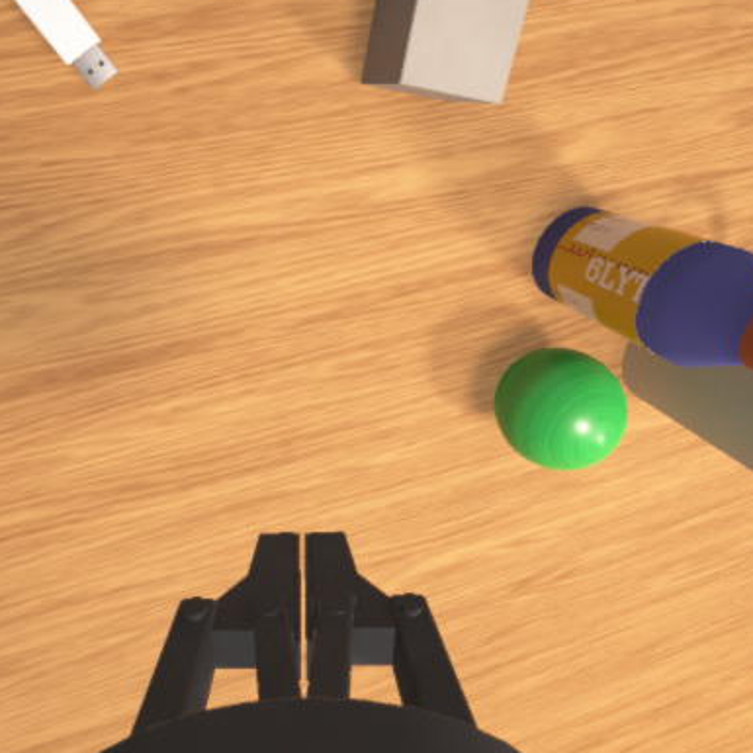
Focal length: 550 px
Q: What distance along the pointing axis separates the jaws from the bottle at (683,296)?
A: 9.9cm
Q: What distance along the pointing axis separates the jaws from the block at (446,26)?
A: 12.1cm
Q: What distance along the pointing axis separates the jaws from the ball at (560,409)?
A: 12.8cm
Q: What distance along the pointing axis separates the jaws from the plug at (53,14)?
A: 12.3cm
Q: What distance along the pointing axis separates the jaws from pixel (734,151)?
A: 21.2cm
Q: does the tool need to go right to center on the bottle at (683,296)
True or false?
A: true
